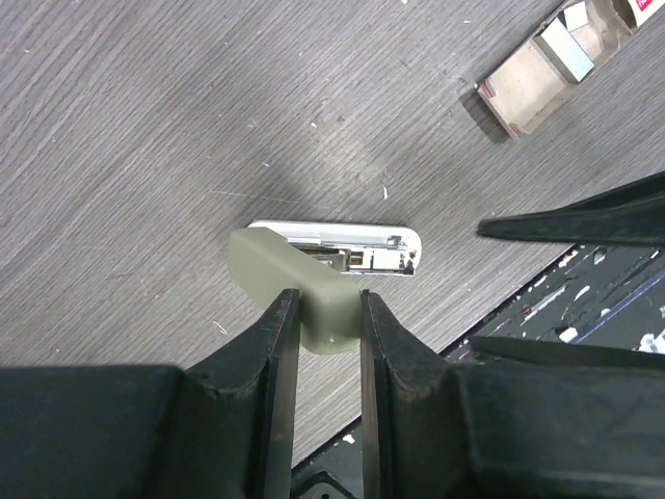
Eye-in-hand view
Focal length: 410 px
- What depth does the camera see the point at (x=369, y=160) at?
- 0.237 metres
- What depth does the camera see the point at (x=315, y=60) at?
- 0.216 metres
- What depth does the camera see the point at (x=528, y=472) at?
- 0.030 metres
- What depth does the camera see the point at (x=619, y=64) at?
- 0.237 metres
